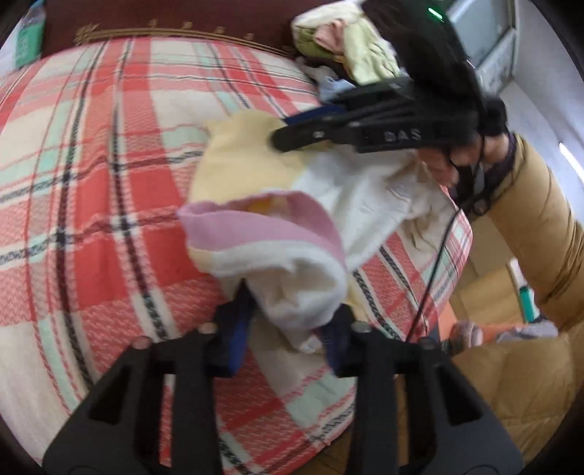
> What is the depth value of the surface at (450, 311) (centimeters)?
51.4 cm
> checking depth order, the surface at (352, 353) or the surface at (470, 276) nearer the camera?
the surface at (352, 353)
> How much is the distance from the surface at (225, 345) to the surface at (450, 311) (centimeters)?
72.2 cm
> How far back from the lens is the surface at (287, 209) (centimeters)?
9.9 cm
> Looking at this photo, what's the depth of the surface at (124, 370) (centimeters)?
5.3 cm
